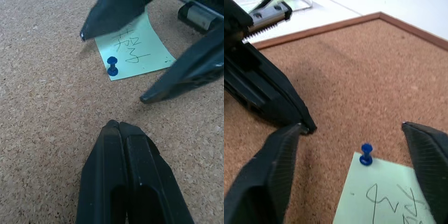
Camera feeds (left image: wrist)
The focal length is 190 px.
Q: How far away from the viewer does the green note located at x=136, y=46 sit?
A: ~5.9 inches
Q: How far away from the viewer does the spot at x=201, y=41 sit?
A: ~3.6 inches
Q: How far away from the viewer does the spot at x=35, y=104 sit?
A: ~4.6 inches
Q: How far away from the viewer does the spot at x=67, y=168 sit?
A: ~3.8 inches
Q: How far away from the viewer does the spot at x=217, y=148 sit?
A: ~4.2 inches
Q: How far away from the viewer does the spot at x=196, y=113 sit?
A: ~4.6 inches
